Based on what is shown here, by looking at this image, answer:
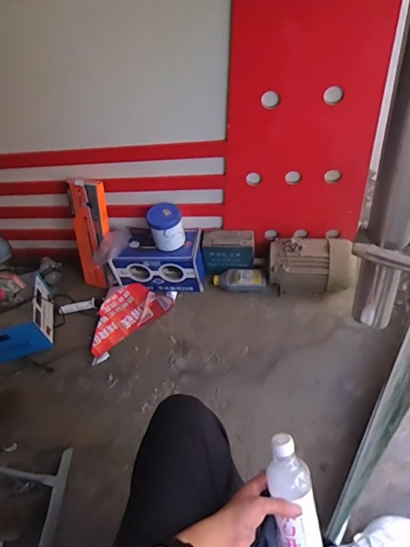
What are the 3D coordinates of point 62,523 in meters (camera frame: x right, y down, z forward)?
(-0.384, 0.670, 1.110)

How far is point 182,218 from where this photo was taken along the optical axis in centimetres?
144.1

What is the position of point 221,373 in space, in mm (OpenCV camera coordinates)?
(50, 318, 1316)

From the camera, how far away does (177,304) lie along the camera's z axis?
1.511m

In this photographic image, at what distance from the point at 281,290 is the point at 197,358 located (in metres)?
0.389

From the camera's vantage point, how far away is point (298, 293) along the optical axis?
1457 mm

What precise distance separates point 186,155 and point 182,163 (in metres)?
0.034

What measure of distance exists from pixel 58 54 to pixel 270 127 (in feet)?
2.504

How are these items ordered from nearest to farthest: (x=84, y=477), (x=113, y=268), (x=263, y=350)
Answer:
(x=84, y=477), (x=263, y=350), (x=113, y=268)

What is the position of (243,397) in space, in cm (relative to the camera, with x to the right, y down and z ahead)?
(11.6, 37.9, 127.0)

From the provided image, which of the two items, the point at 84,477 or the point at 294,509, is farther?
the point at 84,477

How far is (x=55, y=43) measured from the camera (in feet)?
4.087

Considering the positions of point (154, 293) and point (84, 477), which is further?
point (154, 293)

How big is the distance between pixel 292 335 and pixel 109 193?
80.4 centimetres

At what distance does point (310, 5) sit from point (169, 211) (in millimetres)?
739

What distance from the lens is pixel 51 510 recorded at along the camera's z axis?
1.062 metres

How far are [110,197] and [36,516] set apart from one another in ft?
3.261

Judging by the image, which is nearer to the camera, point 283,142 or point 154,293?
point 283,142

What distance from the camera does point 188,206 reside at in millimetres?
1436

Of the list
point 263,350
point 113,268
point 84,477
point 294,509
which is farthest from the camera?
point 113,268

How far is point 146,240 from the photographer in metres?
1.506

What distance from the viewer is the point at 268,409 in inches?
48.83

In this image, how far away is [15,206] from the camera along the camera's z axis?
61.35 inches
